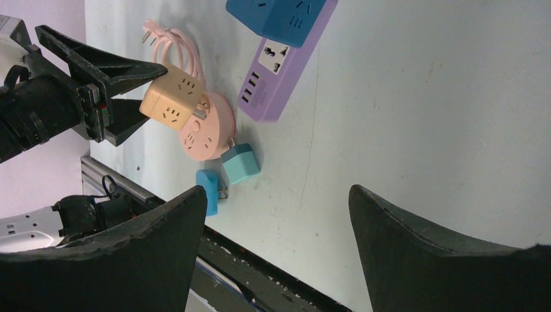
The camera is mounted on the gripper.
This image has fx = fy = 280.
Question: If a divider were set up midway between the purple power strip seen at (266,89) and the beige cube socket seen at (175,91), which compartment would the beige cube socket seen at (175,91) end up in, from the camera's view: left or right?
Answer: Left.

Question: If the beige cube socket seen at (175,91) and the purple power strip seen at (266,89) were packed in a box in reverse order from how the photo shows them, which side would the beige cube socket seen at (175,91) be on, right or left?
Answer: Right.

